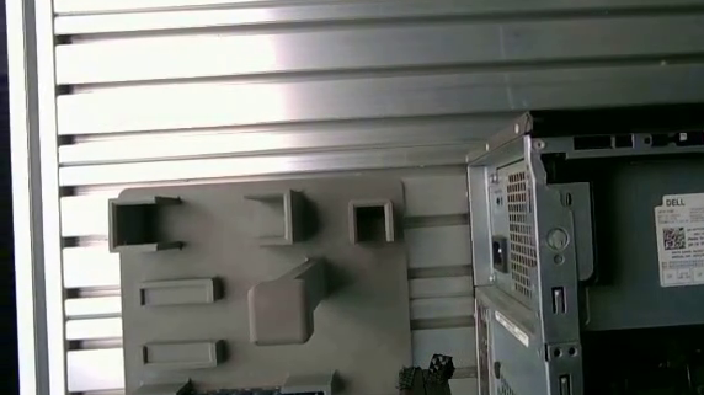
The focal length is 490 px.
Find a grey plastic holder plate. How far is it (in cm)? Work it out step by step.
Position in the image: (360, 340)
Edge pixels: (124, 325), (408, 311)
Apparent size = √((408 − 124)² + (325 − 311)²) = 284 px
Actual size ≈ 21.6 cm
Distance from the camera = focal length × actual size / apparent size = 490 × 21.6 / 284 = 37.3 cm
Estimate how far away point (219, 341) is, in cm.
36.7
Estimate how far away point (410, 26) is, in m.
0.386
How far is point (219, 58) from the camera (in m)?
0.383
